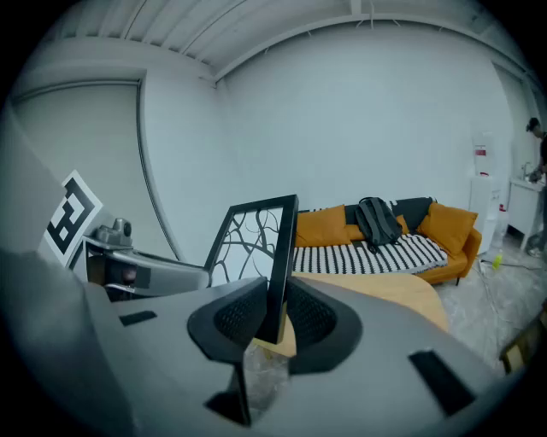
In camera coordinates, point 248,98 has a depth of 1258 mm.
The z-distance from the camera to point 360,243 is 980 mm.
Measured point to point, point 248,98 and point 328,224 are 1760 mm apart.
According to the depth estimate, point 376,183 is 1036 mm from the camera.
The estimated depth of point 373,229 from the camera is 909 mm.
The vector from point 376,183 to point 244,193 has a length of 1523 mm.
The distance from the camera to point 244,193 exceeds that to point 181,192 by 672 mm.
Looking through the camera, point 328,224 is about 1130 mm away.
